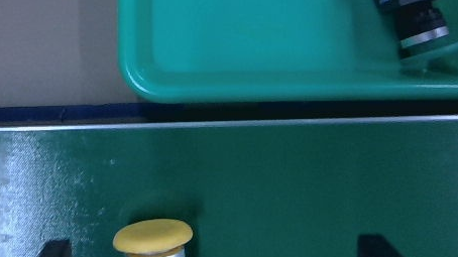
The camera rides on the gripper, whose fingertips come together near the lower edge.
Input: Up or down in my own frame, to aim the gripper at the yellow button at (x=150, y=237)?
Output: down
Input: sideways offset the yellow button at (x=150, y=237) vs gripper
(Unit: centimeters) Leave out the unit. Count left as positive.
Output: 2.5
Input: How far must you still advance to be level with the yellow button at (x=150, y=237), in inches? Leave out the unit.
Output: 2.6
